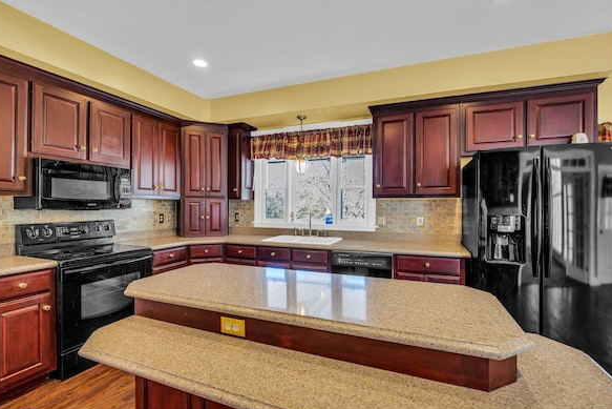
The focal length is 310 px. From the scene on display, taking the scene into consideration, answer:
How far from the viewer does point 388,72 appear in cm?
298

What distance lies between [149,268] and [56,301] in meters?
0.76

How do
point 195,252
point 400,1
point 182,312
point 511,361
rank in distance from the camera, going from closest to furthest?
point 511,361
point 182,312
point 400,1
point 195,252

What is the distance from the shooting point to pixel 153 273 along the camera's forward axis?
299cm

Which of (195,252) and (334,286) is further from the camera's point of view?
(195,252)

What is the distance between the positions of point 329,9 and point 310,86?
119 centimetres

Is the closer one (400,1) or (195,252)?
(400,1)

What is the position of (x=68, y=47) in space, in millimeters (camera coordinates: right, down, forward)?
(-1834, -1206, 2415)

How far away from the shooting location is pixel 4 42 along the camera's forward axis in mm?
2057

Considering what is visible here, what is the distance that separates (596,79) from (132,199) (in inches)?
172

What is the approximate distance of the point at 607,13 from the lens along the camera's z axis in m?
2.11

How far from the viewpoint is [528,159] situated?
2223 millimetres

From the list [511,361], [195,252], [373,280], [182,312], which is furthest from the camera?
[195,252]

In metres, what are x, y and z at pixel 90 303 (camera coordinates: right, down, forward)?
(-1.66, 0.76, 2.38)

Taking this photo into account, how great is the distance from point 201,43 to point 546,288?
318 centimetres

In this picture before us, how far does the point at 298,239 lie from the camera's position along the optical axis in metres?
3.57

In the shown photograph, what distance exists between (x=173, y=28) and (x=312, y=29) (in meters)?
1.03

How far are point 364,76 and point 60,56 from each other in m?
2.54

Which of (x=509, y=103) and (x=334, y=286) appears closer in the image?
(x=334, y=286)

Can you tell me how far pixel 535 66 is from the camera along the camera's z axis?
2540mm

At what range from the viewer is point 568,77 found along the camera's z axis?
2.48 m

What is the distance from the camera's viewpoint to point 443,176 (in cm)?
297

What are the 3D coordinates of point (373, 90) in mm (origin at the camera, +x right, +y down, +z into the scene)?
(650, -1096, 3041)
